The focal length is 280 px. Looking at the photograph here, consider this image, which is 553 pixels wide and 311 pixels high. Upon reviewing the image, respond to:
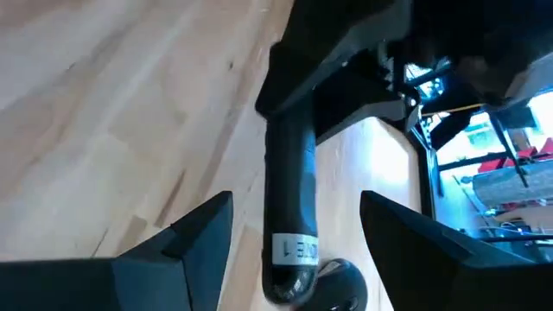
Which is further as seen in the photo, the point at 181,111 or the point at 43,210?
the point at 181,111

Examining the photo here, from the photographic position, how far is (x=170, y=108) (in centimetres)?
22.5

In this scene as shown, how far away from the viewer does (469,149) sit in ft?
10.736

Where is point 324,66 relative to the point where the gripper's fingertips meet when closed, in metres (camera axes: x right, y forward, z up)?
(0.010, 0.014, 0.058)

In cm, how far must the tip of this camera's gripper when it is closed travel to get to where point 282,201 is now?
1.9

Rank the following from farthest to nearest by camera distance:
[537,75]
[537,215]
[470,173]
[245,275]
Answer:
[470,173] > [537,215] > [245,275] > [537,75]

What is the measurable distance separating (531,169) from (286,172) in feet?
11.176

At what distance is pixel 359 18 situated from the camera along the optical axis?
0.115 m

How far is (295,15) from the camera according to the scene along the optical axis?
128 millimetres

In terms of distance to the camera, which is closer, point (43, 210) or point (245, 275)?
point (43, 210)

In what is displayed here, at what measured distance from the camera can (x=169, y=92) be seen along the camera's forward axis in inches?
9.00

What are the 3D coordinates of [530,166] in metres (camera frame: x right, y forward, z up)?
(2.370, 2.599, -0.094)

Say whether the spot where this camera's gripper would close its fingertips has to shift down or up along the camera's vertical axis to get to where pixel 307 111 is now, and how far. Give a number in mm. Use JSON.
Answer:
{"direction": "up", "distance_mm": 41}

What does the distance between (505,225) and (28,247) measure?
390.4 cm

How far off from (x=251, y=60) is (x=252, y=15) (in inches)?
2.73

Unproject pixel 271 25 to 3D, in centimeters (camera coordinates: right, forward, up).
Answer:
(-0.6, 36.4, 17.0)

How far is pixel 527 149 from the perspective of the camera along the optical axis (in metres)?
2.494

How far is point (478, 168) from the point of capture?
313.0 cm

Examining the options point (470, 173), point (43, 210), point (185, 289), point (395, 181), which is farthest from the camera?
point (470, 173)

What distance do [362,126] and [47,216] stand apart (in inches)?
16.76

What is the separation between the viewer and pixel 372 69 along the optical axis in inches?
6.82

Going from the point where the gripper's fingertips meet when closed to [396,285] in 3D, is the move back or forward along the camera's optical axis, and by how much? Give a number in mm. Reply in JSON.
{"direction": "back", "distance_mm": 28}

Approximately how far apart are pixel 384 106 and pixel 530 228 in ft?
12.228

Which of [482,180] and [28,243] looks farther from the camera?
[482,180]

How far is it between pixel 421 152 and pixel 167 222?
608 mm

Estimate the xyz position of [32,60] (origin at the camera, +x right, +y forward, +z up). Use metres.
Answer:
(-0.147, 0.167, 0.057)

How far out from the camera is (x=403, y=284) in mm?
77
